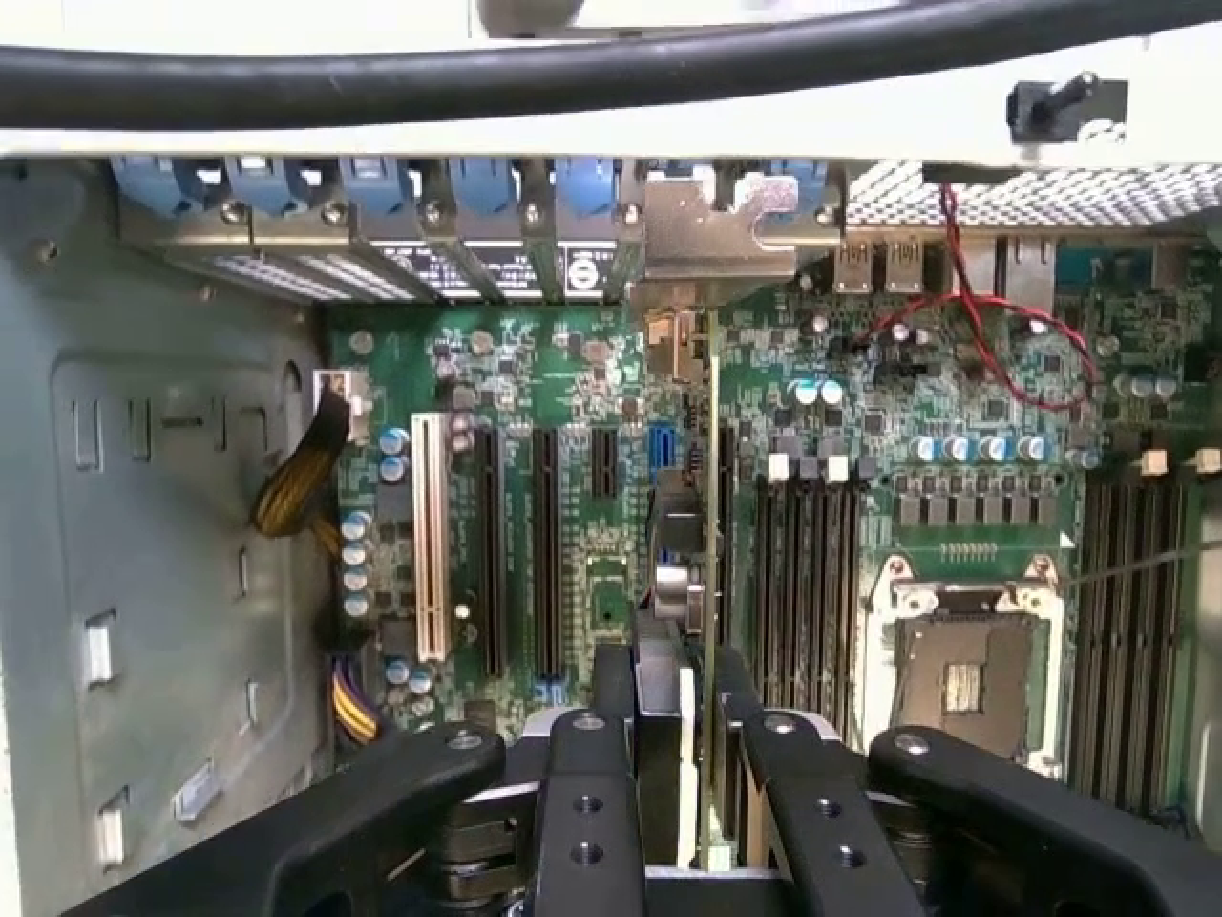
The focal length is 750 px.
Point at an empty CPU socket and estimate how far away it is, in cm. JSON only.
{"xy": [951, 669], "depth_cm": 28.3}
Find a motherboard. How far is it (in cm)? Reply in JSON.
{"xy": [571, 381], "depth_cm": 26.9}
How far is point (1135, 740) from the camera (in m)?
0.287
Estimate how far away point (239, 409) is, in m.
0.210
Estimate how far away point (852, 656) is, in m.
0.278
